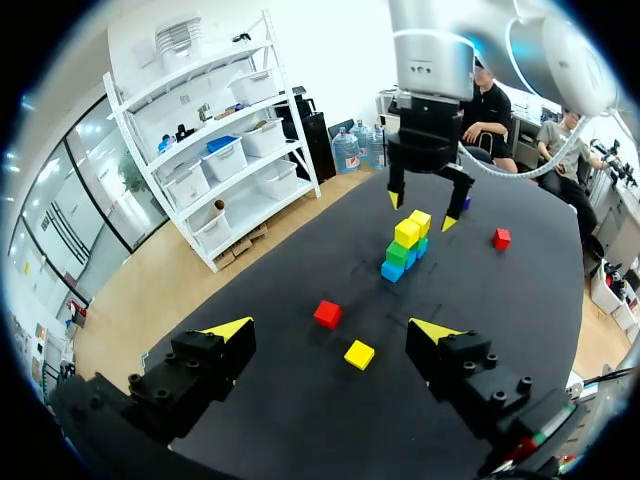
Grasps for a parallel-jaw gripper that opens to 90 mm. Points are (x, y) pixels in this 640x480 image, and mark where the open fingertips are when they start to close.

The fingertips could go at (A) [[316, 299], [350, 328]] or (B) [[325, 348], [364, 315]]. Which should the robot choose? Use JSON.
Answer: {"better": "A", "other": "misses"}

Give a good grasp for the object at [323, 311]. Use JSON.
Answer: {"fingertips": [[311, 309], [350, 322]]}

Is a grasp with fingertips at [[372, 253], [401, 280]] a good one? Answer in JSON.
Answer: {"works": false, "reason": "slips"}

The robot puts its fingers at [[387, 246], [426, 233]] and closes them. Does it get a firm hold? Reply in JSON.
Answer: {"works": false, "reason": "finger_hits_object"}

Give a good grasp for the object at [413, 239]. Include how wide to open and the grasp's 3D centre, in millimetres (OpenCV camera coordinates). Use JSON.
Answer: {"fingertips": [[385, 240], [433, 232]], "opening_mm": 89, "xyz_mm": [136, -14, 337]}

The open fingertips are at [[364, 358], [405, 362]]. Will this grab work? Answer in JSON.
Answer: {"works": false, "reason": "finger_hits_object"}

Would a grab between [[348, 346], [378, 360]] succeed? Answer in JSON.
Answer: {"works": true}

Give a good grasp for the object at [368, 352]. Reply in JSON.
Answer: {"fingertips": [[345, 349], [376, 366]]}

